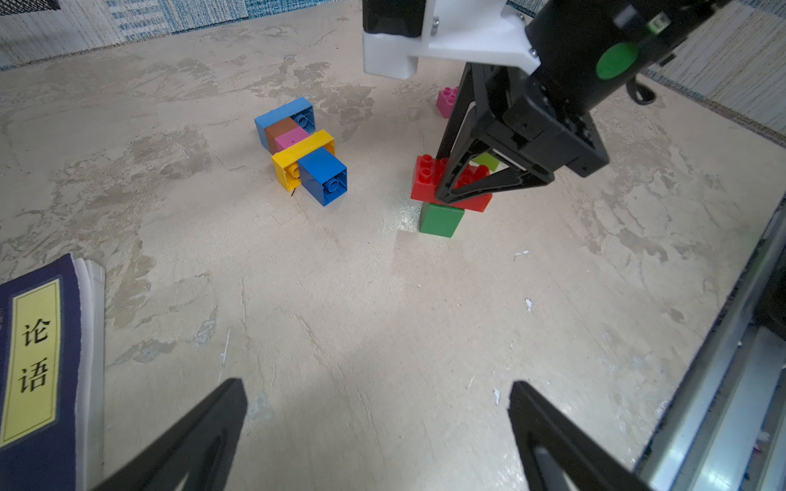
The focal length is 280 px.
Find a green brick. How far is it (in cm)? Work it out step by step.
Pixel: (441, 219)
Edge pixels: (419, 216), (458, 224)
Span in pixels = √((458 − 419)² + (224 − 216)²) = 40 px
Real span ≈ 3.6 cm
Distance from the camera = focal length × real span / span in pixels = 280 × 3.6 / 40 = 25.2 cm
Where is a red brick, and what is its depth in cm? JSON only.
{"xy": [424, 174], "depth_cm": 22.6}
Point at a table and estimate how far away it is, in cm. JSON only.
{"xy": [383, 305], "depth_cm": 22.2}
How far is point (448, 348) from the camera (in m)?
0.209
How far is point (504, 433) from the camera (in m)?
0.183
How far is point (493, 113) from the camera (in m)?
0.150
